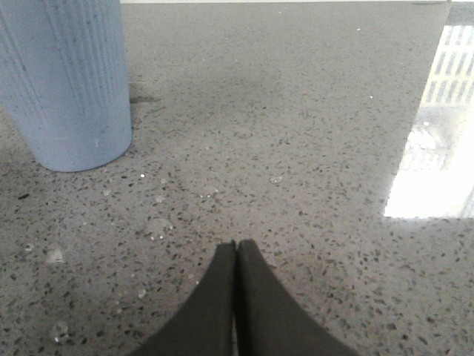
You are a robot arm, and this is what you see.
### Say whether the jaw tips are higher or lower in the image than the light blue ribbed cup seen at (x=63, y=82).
lower

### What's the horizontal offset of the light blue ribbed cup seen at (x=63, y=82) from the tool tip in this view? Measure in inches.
left 3.2 inches

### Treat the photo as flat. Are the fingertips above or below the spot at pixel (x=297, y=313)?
above

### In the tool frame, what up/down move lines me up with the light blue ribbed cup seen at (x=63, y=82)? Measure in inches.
up 2.0 inches

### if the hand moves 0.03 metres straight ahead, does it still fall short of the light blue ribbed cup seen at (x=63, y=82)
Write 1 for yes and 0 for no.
1

